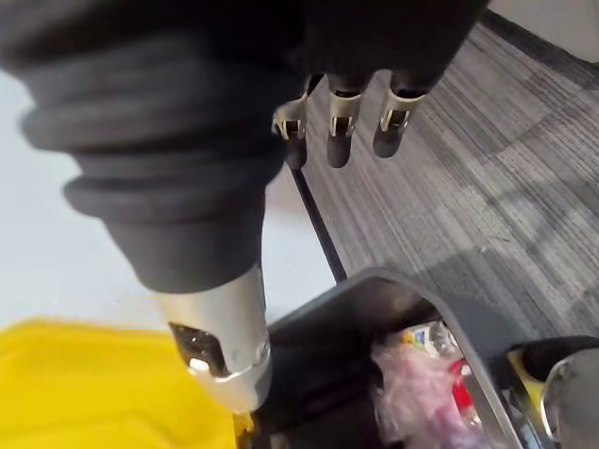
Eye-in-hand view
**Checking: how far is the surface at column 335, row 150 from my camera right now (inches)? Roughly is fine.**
approximately 8 inches

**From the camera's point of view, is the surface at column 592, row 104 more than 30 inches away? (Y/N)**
N

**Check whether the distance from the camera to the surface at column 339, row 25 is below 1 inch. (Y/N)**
N

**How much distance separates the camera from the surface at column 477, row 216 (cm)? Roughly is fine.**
approximately 60 centimeters

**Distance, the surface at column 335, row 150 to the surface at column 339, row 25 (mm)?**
approximately 152 millimeters

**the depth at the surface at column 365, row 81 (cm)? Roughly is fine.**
approximately 13 centimeters

